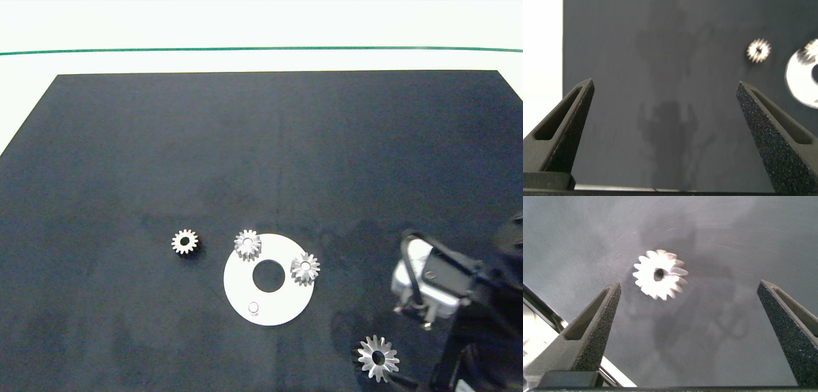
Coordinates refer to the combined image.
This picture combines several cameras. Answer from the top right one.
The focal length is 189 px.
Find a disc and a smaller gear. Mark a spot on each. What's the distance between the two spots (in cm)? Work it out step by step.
Disc: pixel (800, 79), depth ~ 39.2 cm
Smaller gear: pixel (758, 49), depth ~ 38.8 cm
Difference in the image plane ~ 11.2 cm
Depth difference = 39.2 - 38.8 = 0.4 cm
Distance = sqrt(difference in the image plane**2 + depth difference**2) = sqrt(11.2**2 + 0.4**2) = 11.2 cm
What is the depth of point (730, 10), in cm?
41.7
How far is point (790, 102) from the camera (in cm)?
40.0
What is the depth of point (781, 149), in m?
0.082
